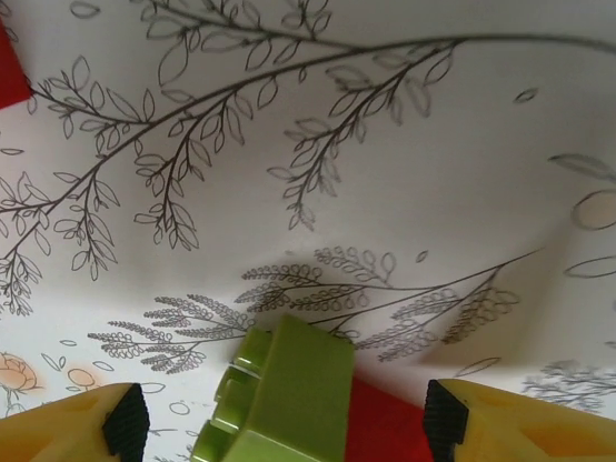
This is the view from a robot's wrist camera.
[request] How far away from the fingertips is the red brick at (395, 459)?
[reply] 3 cm
[request] How far off is the lime green brick at (282, 412) from whoever took this picture?
[reply] 8 cm
